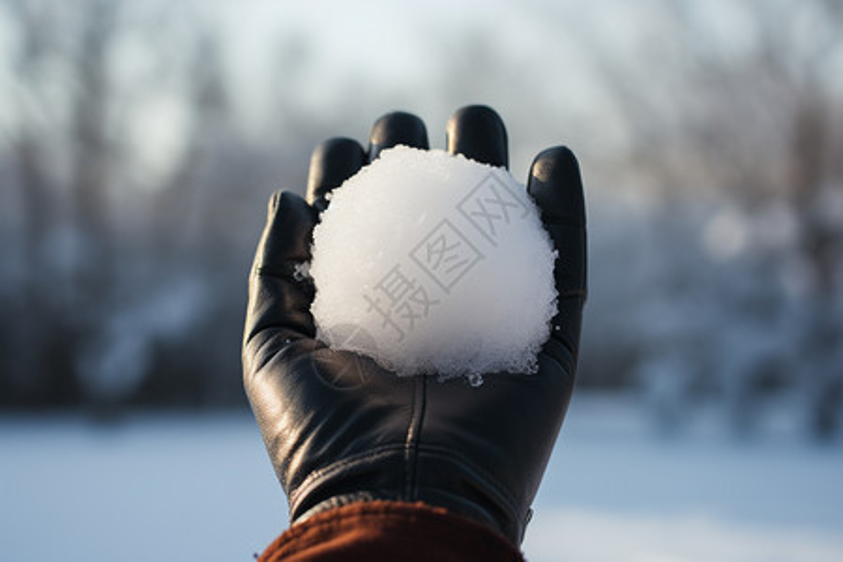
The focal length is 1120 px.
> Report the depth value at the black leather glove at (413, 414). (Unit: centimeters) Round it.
The depth is 42 centimeters.
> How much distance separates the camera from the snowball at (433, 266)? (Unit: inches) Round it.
Estimated at 18 inches.
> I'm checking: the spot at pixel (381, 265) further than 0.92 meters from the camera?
no
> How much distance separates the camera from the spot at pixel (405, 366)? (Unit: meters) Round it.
Approximately 0.46 meters.
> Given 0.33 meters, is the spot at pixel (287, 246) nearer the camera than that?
no
